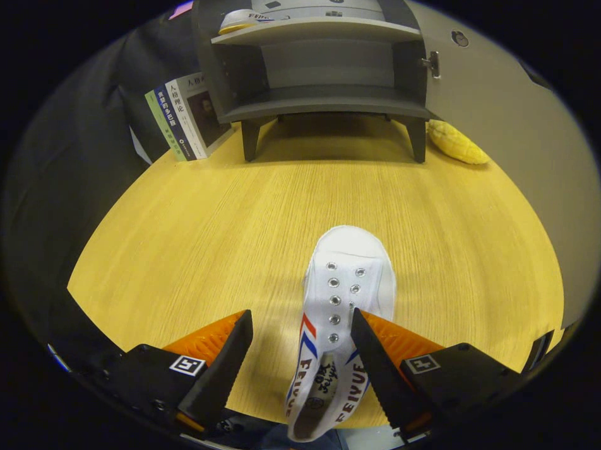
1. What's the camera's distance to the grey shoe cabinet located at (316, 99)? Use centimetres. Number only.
26.5
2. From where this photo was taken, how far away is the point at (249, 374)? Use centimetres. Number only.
14.0
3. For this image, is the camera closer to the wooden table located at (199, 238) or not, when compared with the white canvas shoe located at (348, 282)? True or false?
False.
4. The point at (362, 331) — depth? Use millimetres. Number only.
110
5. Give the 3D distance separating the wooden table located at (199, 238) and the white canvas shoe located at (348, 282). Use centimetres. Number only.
20.2
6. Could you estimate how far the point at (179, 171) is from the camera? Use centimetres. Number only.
39.5
